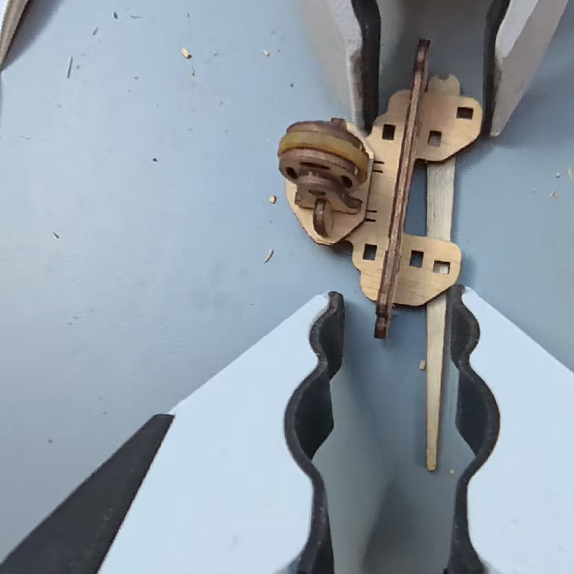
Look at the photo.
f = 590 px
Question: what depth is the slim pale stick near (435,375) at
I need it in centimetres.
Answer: 14.7

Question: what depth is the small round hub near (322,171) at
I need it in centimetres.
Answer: 13.5

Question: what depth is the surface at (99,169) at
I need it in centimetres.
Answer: 18.0

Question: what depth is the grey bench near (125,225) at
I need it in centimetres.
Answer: 17.5

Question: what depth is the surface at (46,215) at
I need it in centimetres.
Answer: 18.0

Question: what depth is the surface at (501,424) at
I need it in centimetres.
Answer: 8.4

